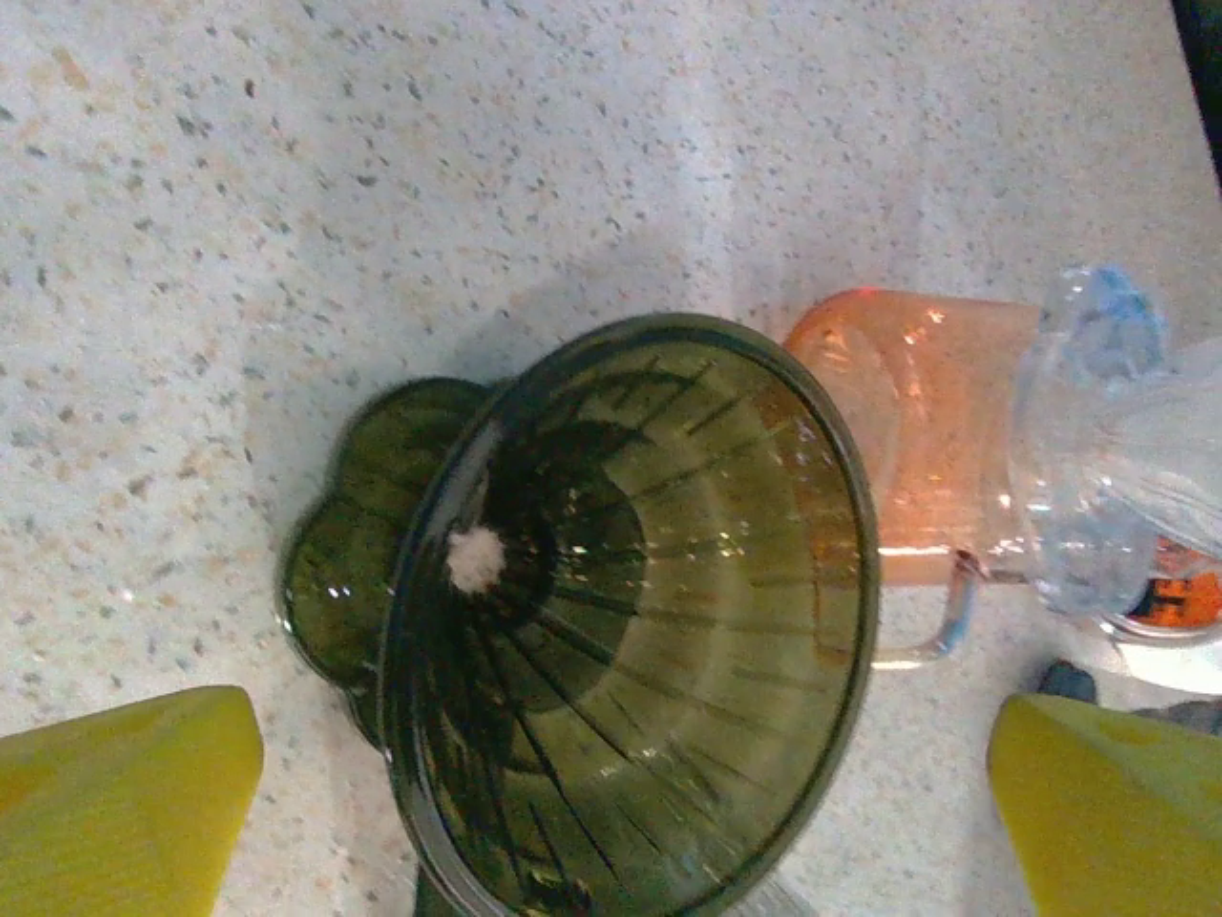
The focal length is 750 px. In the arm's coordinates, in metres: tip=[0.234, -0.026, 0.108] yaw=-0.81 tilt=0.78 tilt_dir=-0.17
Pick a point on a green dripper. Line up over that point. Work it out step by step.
Green dripper: at (631, 612)
Going straight down, the gripper lands at: (371, 598)
Offset right in the picture ≈ 0.055 m
Offset up in the picture ≈ -0.007 m
Picture right, in the arm's axes = (cos(yaw), sin(yaw)) = (cos(-0.81), sin(-0.81)) = (0.689, -0.724)
Picture up, in the arm's axes = (-sin(yaw), cos(yaw)) = (0.724, 0.689)
Move = offset right × picture right + offset up × picture up = 0.055 × (0.689, -0.724) + (-0.007) × (0.724, 0.689) = (0.033, -0.045) m
Target = tip + move = (0.234, -0.026) + (0.033, -0.045) = (0.267, -0.071) m
Distance to move = √(0.033² + (-0.045)²) = 0.056 m
Lined up before moving (within 0.02 m)? 0.056 ≥ 0.02, so no
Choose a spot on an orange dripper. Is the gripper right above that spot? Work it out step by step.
Orange dripper: at (913, 449)
Going straight down, the gripper lands at: (371, 598)
Offset right in the picture ≈ 0.136 m
Offset up in the picture ≈ 0.032 m
Picture right, in the arm's axes = (cos(yaw), sin(yaw)) = (cos(-0.81), sin(-0.81)) = (0.689, -0.724)
Picture up, in the arm's axes = (-sin(yaw), cos(yaw)) = (0.724, 0.689)
Move = offset right × picture right + offset up × picture up = 0.136 × (0.689, -0.724) + 0.032 × (0.724, 0.689) = (0.117, -0.076) m
Target = tip + move = (0.234, -0.026) + (0.117, -0.076) = (0.351, -0.102) m
Distance to move = √(0.117² + (-0.076)²) = 0.140 m
Lined up (within 0.02 m)? 0.140 ≥ 0.02, so no
